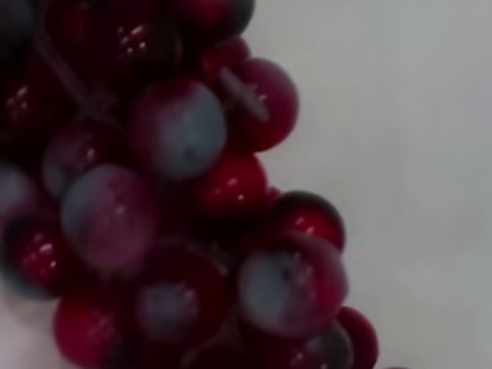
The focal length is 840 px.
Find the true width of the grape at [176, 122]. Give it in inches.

Approximately 0.7 in

